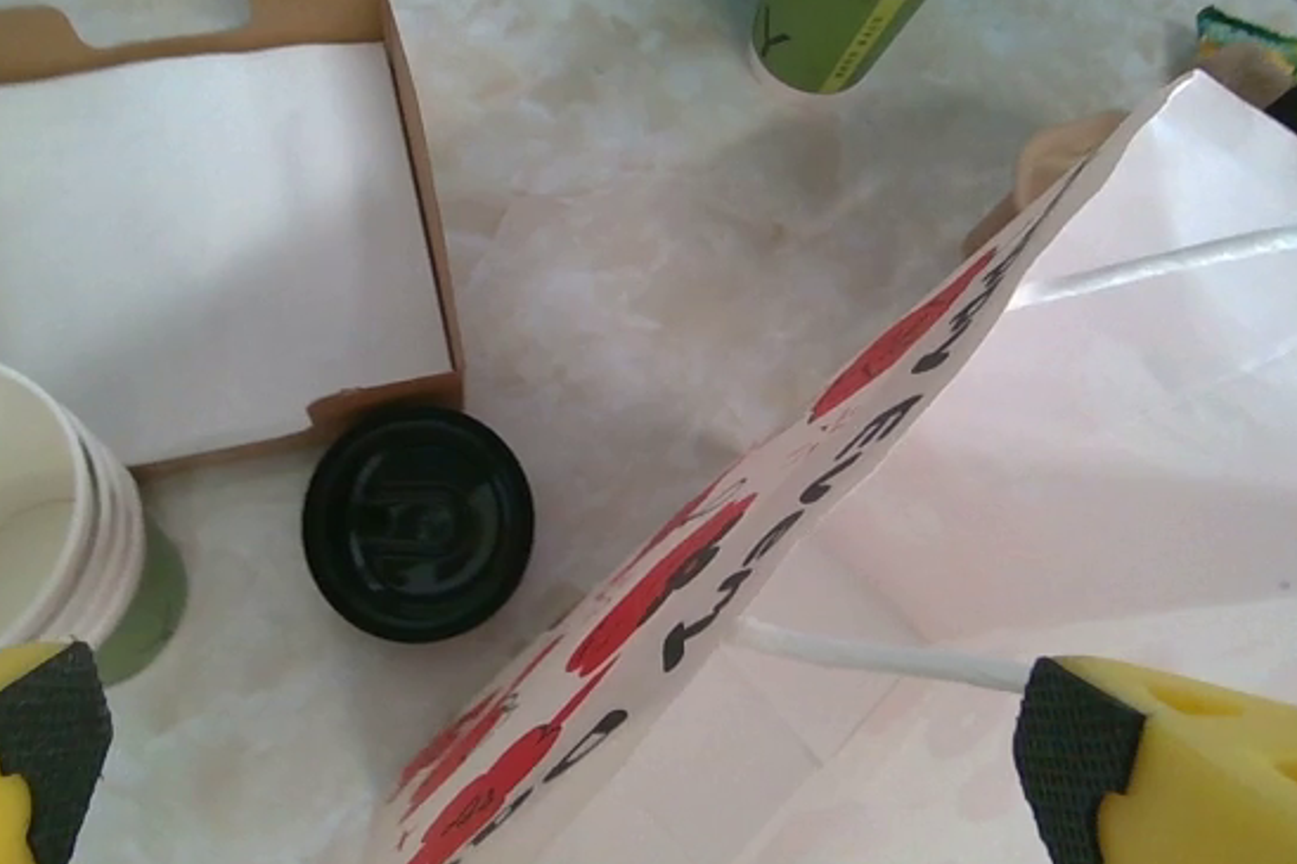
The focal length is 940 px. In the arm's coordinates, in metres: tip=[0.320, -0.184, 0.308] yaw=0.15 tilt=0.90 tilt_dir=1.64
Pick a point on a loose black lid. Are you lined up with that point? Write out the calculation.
Loose black lid: at (417, 521)
Going straight down, the gripper lands at: (479, 766)
Offset right in the picture: about -0.029 m
Offset up in the picture: about 0.089 m
Picture right, in the arm's axes = (cos(yaw), sin(yaw)) = (cos(0.15), sin(0.15)) = (0.989, 0.149)
Picture up, in the arm's axes = (-sin(yaw), cos(yaw)) = (-0.149, 0.989)
Move = offset right * picture right + offset up * picture up = -0.029 * (0.989, 0.149) + 0.089 * (-0.149, 0.989) = (-0.042, 0.084) m
Goal = tip + move = (0.320, -0.184) + (-0.042, 0.084) = (0.278, -0.100) m
Distance to move = sqrt((-0.042)^2 + 0.084^2) = 0.094 m
Lined up (within 0.02 m)? 0.094 >= 0.02, so no
